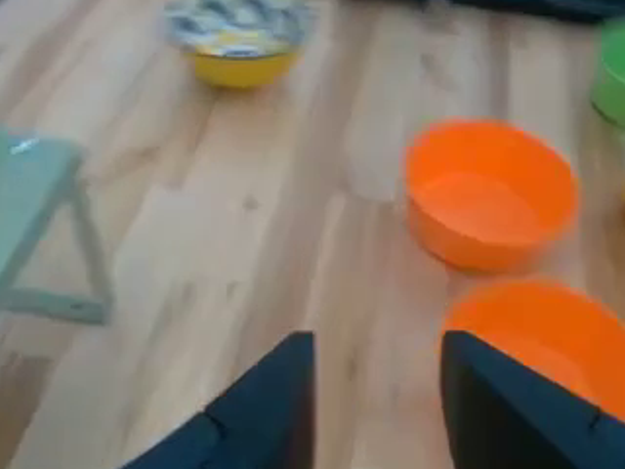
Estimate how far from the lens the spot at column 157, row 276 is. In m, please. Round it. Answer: It's about 0.41 m away.
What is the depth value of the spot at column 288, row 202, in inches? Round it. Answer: Close to 18 in.
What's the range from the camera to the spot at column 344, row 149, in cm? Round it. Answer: Around 50 cm.
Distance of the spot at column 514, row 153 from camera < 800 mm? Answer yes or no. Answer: yes
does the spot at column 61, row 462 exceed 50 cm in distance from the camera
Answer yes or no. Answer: no
